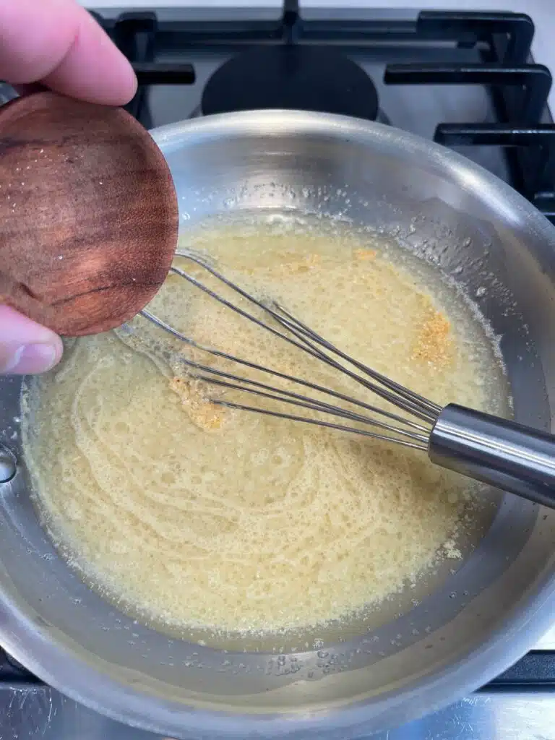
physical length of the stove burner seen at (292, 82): 95 mm
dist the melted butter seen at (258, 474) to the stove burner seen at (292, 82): 235 mm
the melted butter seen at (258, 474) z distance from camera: 473 mm
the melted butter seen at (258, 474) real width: 226 mm
